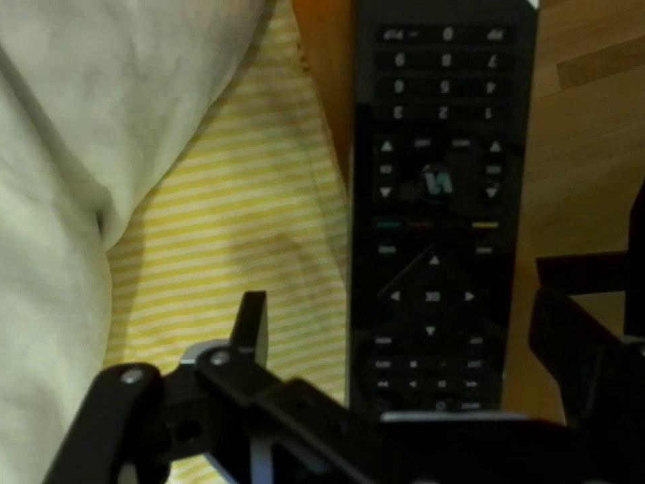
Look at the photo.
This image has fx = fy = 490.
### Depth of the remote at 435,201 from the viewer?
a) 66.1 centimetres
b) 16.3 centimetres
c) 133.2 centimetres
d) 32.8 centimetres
b

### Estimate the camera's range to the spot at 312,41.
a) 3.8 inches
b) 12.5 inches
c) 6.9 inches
c

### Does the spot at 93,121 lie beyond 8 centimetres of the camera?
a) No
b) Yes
b

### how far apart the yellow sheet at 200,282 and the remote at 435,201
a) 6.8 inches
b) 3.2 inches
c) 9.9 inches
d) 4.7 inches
a

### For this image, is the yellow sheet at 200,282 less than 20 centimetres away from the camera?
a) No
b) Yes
a

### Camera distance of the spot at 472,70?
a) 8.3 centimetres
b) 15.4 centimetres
b

